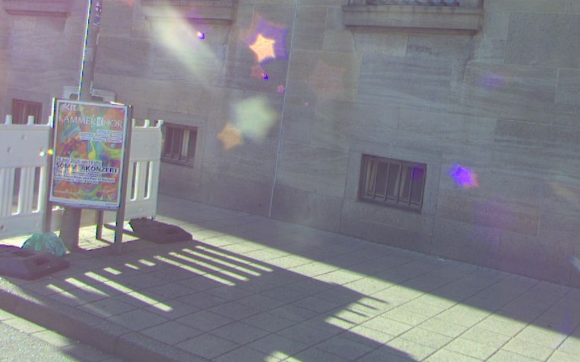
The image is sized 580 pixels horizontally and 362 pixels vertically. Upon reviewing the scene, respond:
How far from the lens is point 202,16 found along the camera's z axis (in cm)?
896

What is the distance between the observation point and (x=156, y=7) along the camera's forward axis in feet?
31.0

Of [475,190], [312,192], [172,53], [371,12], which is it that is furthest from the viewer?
[172,53]

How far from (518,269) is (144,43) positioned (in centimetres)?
598

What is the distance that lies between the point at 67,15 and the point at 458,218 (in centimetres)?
696

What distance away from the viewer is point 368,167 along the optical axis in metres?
7.82

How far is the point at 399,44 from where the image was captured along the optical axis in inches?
293

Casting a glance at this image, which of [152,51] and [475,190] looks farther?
[152,51]

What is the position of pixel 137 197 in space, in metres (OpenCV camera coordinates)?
(-1.55, 0.16, 7.01)

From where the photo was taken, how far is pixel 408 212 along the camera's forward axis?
7.49m

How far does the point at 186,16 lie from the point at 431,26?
360 cm

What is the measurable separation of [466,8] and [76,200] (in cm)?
428

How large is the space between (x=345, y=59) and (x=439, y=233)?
2246mm

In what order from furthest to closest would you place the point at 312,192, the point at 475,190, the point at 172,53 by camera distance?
the point at 172,53 → the point at 312,192 → the point at 475,190

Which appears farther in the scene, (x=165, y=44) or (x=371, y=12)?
(x=165, y=44)

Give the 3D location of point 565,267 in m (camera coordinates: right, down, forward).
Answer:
(2.67, 0.80, 6.46)

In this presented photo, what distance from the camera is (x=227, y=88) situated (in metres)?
8.84

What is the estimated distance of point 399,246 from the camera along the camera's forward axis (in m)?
7.44

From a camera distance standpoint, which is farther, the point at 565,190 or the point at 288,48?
the point at 288,48

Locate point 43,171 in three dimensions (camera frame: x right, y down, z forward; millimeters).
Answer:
(-2090, -89, 5909)

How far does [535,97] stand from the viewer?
6.61 meters

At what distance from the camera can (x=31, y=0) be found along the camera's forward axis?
11.0m

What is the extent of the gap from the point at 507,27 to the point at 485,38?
0.26 metres
